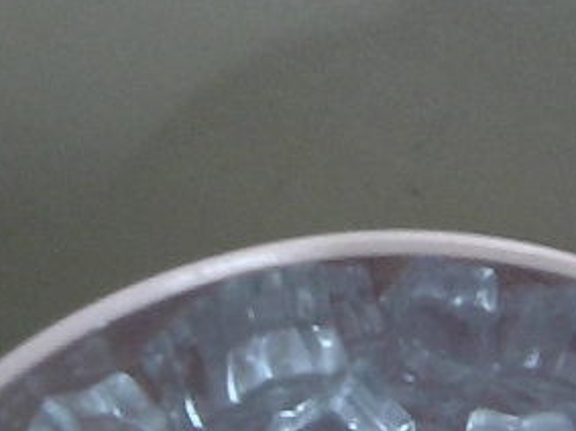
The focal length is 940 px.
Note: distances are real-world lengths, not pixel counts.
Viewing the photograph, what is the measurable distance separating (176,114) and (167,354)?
2.68 inches

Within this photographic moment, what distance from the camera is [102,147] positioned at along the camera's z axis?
243 mm

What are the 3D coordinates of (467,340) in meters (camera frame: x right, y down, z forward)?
(0.036, 0.025, 0.190)

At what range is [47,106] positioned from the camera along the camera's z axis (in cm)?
24.3

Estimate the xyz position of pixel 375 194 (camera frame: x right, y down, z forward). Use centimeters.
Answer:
(2.2, -0.5, 23.9)

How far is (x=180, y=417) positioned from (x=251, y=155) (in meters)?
0.069

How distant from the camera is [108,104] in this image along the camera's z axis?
241 millimetres

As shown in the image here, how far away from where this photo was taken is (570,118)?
9.12 inches

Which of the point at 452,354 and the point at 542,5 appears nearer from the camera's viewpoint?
the point at 452,354

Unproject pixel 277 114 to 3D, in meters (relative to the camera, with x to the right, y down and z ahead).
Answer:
(-0.003, -0.025, 0.238)

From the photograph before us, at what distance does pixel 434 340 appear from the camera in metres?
0.192

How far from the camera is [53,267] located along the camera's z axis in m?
0.250

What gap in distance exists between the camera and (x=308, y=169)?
24.0 cm

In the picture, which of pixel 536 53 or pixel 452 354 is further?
pixel 536 53

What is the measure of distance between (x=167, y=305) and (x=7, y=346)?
83 mm

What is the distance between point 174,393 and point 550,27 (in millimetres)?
124

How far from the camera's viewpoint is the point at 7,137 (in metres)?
0.245

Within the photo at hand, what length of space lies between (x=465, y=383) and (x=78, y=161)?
11.3cm

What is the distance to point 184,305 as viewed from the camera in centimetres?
18.9
